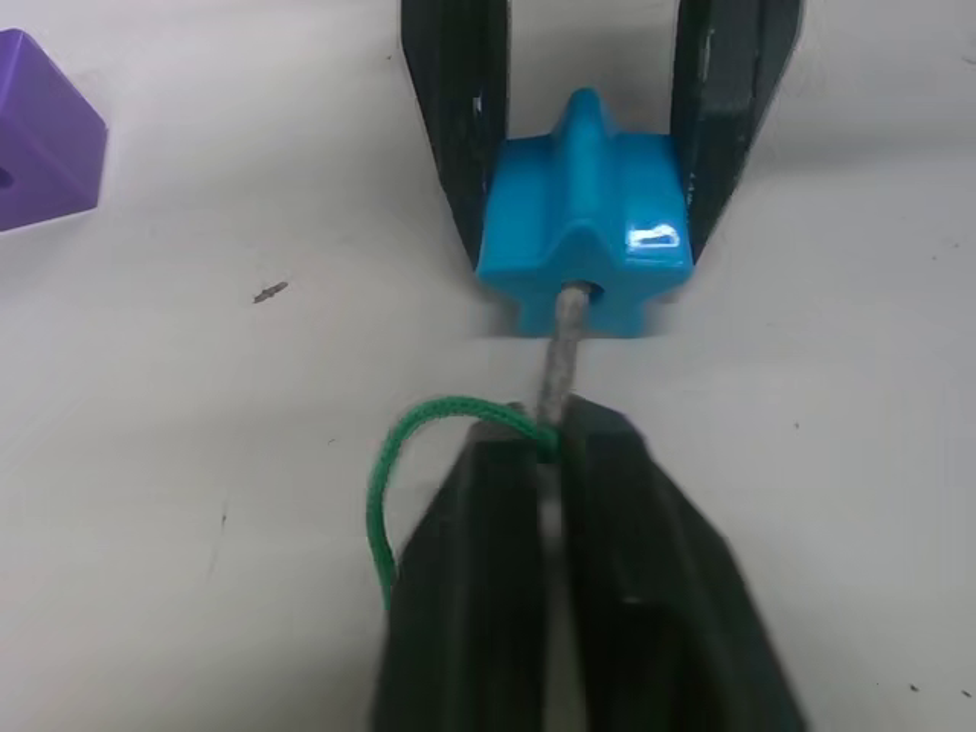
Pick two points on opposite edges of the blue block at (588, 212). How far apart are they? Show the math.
True size ≈ 3.2 cm
Edge pixels: (485, 210), (686, 214)
Size in the image = √((686 - 485)² + (214 - 210)²) = 201 px
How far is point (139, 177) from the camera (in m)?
0.148
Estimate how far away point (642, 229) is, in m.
0.092
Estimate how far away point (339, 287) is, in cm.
12.1
